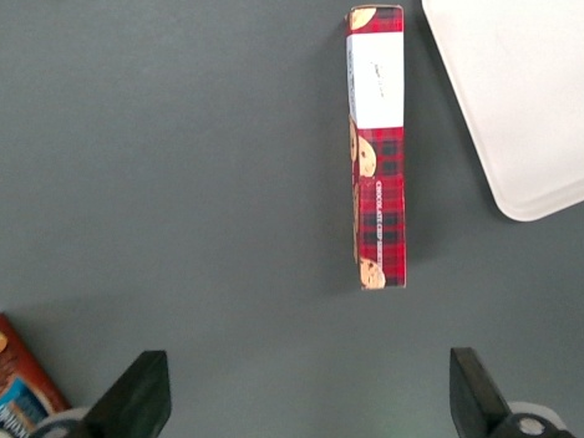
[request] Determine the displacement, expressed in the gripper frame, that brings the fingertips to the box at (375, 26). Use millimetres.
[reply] right 39, up 144, forward 227
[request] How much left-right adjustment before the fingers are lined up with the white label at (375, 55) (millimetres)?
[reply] right 40
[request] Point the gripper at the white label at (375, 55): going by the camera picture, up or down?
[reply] up
